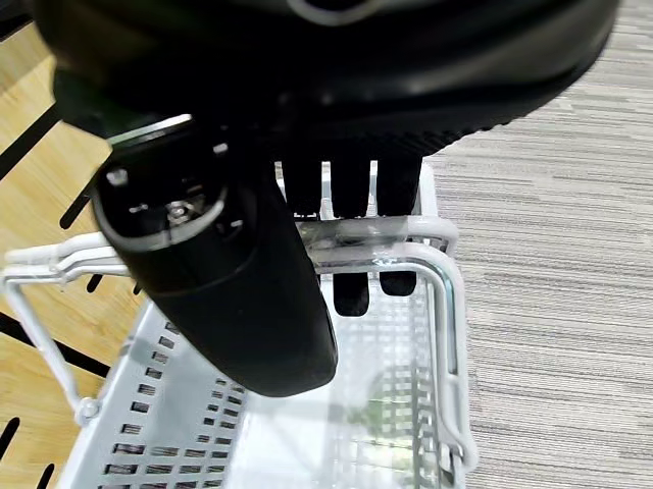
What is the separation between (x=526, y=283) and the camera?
694 mm

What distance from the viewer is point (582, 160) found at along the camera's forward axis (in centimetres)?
91.8

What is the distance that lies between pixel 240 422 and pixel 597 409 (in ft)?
2.01

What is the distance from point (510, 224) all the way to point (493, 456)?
1.784 ft

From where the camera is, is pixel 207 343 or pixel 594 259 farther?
pixel 594 259

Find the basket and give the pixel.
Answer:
(398, 408)

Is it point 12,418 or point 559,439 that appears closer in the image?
point 12,418

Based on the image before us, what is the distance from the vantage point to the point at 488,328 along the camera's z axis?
25.11 inches

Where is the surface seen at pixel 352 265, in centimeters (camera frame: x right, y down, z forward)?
(0.9, 0.4, 9.9)

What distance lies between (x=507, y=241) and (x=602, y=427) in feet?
1.35

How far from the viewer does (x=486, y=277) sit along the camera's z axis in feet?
2.33

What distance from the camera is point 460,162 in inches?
37.54

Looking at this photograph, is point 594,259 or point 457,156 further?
point 457,156

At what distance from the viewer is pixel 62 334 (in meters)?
0.39

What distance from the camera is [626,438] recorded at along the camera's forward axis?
1.664ft

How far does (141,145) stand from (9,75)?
16.71 inches

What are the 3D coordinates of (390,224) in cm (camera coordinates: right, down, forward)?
(2.2, -1.0, 10.2)

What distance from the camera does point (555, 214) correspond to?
80.5 centimetres
